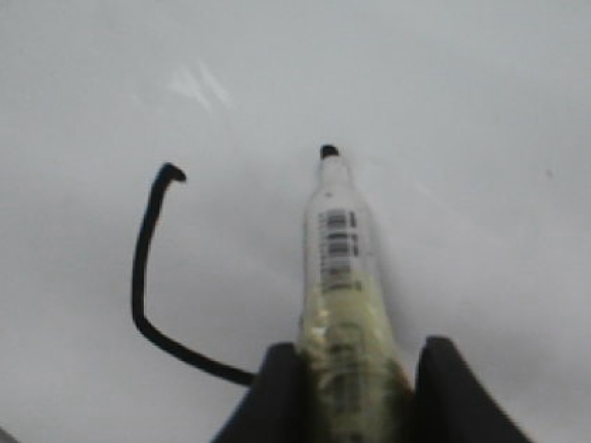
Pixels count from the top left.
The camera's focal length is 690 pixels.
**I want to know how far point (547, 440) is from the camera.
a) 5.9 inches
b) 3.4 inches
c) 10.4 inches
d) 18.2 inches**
a

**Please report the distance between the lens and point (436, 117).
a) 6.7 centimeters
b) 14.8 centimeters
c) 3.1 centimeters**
b

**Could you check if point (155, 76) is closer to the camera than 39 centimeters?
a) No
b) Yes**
b

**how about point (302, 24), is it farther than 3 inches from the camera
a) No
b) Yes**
b

